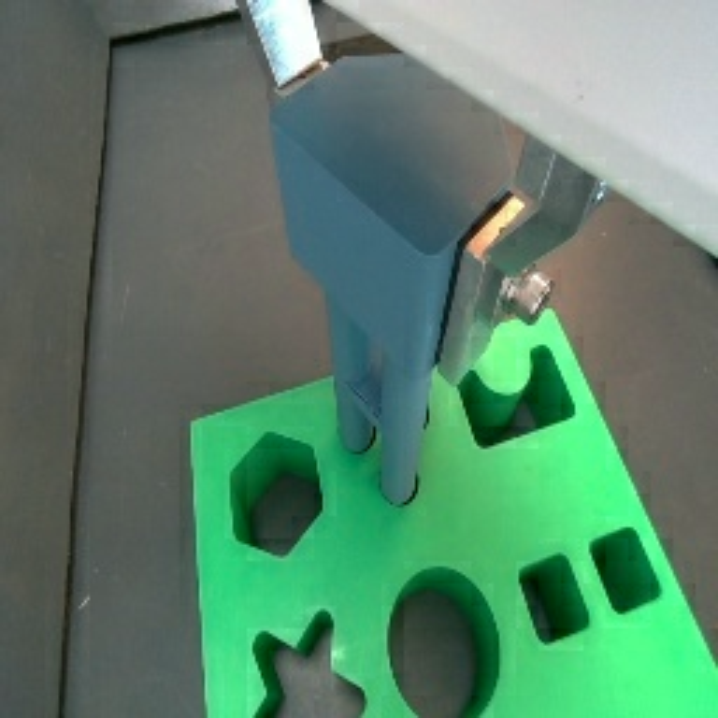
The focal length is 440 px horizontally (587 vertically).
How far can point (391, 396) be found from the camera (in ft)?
0.561

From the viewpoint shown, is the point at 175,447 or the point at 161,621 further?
the point at 175,447

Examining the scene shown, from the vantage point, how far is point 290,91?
135 millimetres

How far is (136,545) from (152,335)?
12.2 centimetres

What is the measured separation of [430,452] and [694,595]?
0.564 ft

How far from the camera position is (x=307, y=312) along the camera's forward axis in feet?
1.126

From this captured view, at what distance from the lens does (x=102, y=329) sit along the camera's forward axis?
0.343 metres

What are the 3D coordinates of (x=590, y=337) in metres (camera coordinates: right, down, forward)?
(0.180, -0.013, 0.327)

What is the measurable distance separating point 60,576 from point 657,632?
326 millimetres

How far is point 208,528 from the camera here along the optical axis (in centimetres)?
23.1

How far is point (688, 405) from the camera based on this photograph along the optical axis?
0.303 metres

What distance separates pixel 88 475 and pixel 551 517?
29.2 cm

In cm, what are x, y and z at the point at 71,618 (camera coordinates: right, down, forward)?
(-16.9, 11.6, 26.3)

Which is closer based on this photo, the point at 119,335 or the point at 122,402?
the point at 122,402

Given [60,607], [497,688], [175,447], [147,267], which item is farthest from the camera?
[147,267]

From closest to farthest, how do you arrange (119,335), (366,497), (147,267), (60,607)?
(366,497) → (60,607) → (119,335) → (147,267)

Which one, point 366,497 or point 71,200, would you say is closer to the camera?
point 366,497

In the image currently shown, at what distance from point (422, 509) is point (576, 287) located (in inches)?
8.17

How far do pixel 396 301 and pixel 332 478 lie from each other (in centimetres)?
12.7

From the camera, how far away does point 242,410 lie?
0.257 meters

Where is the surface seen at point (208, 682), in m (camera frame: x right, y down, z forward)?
(-0.066, 0.112, 0.203)

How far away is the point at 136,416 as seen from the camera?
313 millimetres

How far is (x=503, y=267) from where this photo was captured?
11.1cm
